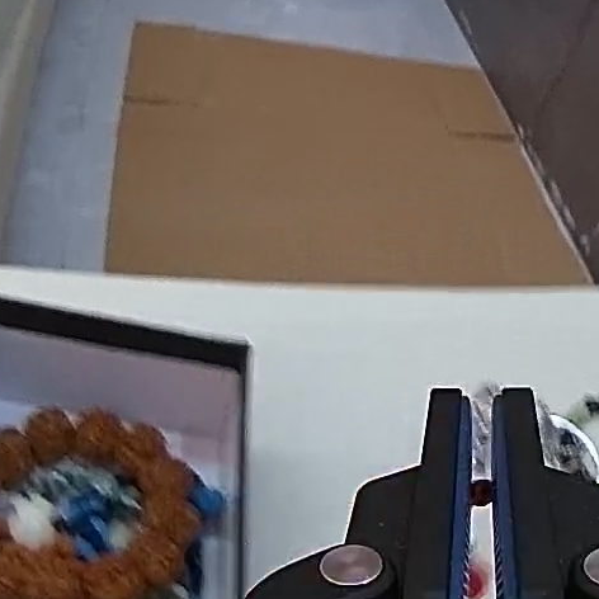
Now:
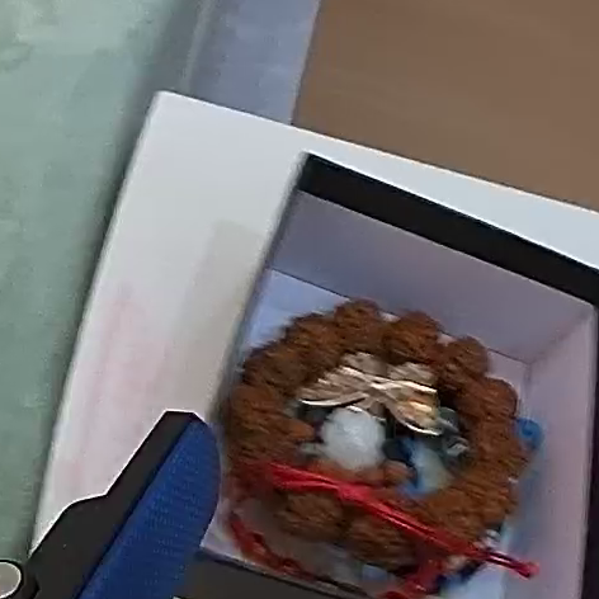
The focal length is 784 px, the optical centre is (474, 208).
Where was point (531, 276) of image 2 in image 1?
[175, 356]
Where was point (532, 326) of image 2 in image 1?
[201, 403]
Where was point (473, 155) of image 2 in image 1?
[286, 254]
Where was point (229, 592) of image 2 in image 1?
out of view
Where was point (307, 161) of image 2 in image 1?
out of view
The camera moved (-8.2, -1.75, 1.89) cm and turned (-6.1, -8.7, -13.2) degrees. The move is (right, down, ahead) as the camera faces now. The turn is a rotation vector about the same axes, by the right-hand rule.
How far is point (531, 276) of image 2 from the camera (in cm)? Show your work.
Match in image 1: (175, 356)
Lens distortion: too large to triangulate
Depth by eye ≈ 22.9 cm
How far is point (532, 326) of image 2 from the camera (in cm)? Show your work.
Match in image 1: (201, 403)
Lens distortion: too large to triangulate
Depth by eye ≈ 24.4 cm
